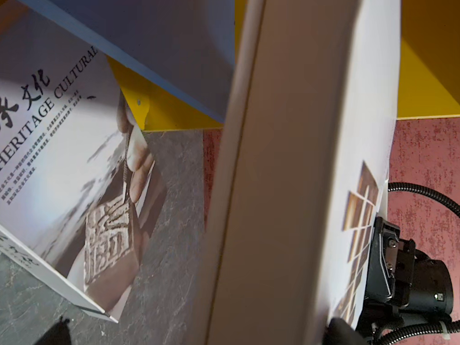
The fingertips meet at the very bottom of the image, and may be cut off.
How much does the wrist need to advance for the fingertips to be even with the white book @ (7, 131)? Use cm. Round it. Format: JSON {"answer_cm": 13}
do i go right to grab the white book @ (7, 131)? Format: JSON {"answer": false}
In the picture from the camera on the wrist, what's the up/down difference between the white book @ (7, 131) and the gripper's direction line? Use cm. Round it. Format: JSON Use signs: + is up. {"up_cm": 1}
